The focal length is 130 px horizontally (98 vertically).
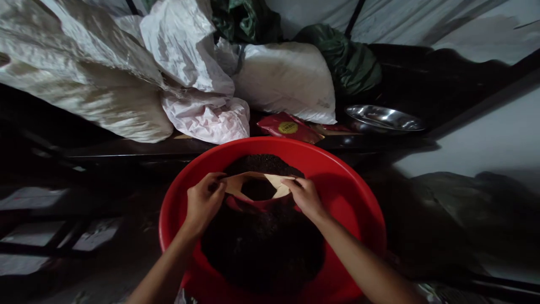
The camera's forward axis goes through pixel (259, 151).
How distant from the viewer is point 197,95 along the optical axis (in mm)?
629

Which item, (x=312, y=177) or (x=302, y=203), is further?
(x=312, y=177)

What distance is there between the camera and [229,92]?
63.7cm

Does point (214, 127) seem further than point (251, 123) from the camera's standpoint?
No

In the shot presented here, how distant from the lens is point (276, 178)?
35.6 cm

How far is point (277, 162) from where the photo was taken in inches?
26.85

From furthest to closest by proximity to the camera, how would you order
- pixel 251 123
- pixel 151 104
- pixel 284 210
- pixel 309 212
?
pixel 251 123
pixel 151 104
pixel 284 210
pixel 309 212

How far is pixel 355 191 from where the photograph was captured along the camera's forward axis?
18.80 inches

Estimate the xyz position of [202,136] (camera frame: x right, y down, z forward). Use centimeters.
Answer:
(-29.3, -10.0, 67.9)

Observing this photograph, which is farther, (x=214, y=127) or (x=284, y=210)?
(x=214, y=127)

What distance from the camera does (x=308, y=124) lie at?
876 millimetres

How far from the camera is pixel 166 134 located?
71.1 cm

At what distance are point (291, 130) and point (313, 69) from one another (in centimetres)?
47.5

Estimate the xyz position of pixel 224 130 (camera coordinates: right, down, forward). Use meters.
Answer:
(-0.168, -0.128, 0.633)

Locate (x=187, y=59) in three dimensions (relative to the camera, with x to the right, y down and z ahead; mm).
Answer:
(-214, -356, 389)

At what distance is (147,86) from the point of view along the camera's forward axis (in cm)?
56.0

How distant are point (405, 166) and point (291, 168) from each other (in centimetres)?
112.0

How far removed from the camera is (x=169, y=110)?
0.616m

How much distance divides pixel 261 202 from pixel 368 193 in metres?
0.393

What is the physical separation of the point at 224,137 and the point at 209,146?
0.473 feet

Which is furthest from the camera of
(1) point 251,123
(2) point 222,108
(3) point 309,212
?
(1) point 251,123

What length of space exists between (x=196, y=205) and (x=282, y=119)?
0.652 m

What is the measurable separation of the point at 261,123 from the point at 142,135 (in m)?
0.597
